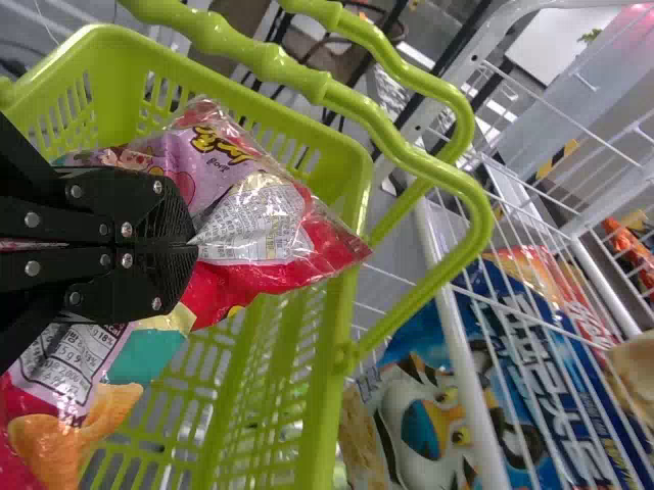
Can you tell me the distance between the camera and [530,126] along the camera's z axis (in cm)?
229.9

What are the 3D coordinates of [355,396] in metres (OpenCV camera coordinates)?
(0.026, 0.173, 0.449)

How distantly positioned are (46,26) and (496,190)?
194.4cm

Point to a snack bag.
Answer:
[255, 219]

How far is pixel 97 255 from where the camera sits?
0.116m

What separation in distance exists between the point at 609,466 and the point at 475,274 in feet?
0.599

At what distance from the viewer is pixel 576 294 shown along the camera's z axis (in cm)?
40.5

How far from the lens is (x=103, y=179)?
11.8cm

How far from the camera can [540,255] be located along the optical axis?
0.428m

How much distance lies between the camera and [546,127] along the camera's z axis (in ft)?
7.189

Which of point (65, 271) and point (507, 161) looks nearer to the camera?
point (65, 271)

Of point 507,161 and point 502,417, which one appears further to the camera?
point 507,161

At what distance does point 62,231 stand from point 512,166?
2.603 m

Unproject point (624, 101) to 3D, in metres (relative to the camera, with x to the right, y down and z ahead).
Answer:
(1.355, -0.655, 1.843)

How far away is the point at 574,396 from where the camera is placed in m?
0.327

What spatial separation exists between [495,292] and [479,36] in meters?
0.229

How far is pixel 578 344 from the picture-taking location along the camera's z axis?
0.353 m
